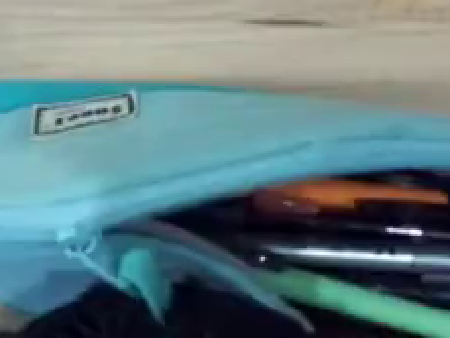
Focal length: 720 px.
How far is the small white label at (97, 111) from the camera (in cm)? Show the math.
Physical size: about 3.3 cm
Endpoints: (35, 120), (136, 107)
Size in the image = sqrt((136 - 35)^2 + (120 - 107)^2) = 102 px
Depth = focal length * physical size / size in the image = 720 * 3.3 / 102 = 23.3 cm
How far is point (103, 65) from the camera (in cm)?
27.2
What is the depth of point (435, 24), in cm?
27.4
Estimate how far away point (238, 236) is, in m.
0.236
